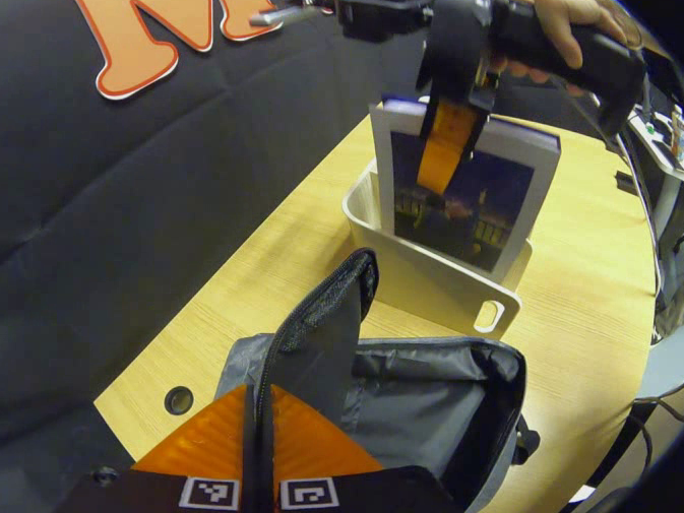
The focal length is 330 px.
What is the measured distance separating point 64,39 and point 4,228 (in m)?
0.25

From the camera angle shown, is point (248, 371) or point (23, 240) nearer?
point (23, 240)

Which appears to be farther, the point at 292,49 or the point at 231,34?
the point at 292,49

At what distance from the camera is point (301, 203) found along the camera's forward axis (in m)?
0.69

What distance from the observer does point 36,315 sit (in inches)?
10.59

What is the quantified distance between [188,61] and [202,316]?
1.581 ft

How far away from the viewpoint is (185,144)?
15.31 inches

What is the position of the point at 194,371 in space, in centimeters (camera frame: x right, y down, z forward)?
(-23.4, 22.1, 46.7)

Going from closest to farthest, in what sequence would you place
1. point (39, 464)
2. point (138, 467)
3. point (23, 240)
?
1. point (138, 467)
2. point (23, 240)
3. point (39, 464)

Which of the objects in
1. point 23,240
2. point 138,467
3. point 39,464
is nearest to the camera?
point 138,467

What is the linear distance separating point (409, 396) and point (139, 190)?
46.2cm

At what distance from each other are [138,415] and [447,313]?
52.6 centimetres

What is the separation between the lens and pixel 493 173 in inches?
10.15

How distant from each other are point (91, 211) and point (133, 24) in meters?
0.28

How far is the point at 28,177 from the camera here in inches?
8.15

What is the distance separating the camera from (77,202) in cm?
27.8

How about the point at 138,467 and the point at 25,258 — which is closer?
the point at 138,467

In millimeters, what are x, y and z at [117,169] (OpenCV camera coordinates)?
(-263, -125, 309)

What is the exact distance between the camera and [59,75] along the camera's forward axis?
0.18 meters

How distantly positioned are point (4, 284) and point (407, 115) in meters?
0.47

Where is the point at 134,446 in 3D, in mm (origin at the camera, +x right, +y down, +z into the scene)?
(-314, 369, 369)

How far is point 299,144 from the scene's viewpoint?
2.150ft

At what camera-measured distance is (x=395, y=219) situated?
38.0 cm
